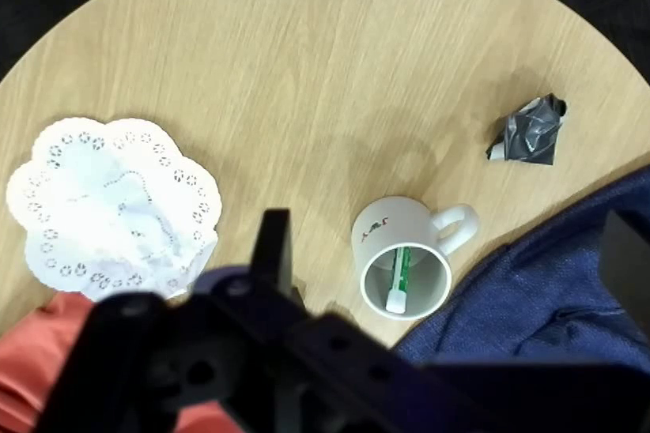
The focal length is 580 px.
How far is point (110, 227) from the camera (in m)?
0.623
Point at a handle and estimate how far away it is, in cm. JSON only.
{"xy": [459, 212], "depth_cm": 57.8}
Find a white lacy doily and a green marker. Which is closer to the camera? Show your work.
White lacy doily: pixel (115, 205), depth ≈ 61.9 cm
Green marker: pixel (399, 272), depth ≈ 56.1 cm
Depths: 56.1 < 61.9
Closer: green marker
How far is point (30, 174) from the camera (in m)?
0.615
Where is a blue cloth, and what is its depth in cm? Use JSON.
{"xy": [533, 310], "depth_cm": 66.8}
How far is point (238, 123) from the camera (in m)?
0.606
